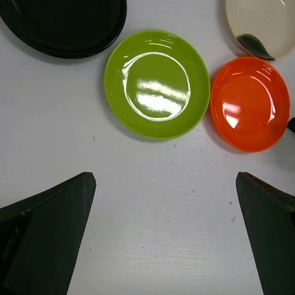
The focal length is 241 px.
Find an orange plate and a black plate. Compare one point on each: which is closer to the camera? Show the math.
Orange plate: pixel (250, 103), depth: about 39.3 cm
Black plate: pixel (62, 25), depth: about 29.5 cm
Compare the depths: 29.5 < 39.3
Closer: black plate
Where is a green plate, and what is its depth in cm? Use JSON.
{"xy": [156, 83], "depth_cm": 34.0}
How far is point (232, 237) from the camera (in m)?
0.39
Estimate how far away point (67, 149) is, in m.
0.31
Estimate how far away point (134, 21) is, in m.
0.33
